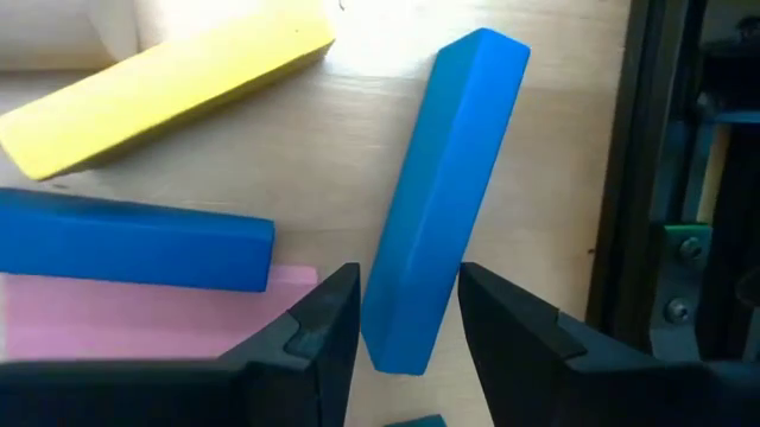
Which of the blue bar seen at (442, 195) and the yellow bar seen at (166, 87) is closer to the fingertips of the robot arm? -> blue bar
How should I move, left or right, to get my gripper in line with the pink block seen at (131, 326)? -> left
how far away is the pink block seen at (131, 326) from the camera in this shot
Use cm. Digits only. -> 10
